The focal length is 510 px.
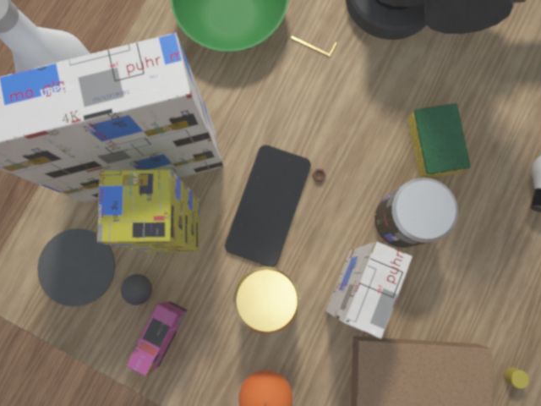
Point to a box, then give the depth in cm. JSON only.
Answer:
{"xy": [90, 118], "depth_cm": 41.4}

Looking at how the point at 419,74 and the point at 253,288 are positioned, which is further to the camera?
the point at 419,74

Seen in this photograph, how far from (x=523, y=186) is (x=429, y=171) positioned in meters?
0.141

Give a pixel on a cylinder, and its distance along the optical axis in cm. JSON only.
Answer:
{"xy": [516, 378], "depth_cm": 63.0}

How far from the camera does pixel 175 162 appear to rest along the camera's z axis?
609 mm

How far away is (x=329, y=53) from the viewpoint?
0.713 metres

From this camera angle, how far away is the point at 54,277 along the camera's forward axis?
669 mm

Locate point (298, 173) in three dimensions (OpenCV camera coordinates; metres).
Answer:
(0.038, -0.039, 0.683)

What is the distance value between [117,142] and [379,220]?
338mm

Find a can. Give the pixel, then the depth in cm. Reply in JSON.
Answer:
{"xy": [266, 300], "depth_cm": 55.9}

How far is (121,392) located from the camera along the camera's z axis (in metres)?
1.377

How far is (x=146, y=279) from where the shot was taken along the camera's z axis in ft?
2.119

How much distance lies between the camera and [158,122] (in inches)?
18.13

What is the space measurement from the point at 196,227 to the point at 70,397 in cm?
98.7

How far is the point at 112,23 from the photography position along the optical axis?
1533mm

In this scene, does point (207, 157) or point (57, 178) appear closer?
point (57, 178)

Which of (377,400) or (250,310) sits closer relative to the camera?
(250,310)

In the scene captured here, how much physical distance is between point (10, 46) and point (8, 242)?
1.077 ft

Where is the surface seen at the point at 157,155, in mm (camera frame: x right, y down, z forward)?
(-125, -53, 560)

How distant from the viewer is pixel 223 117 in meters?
0.703
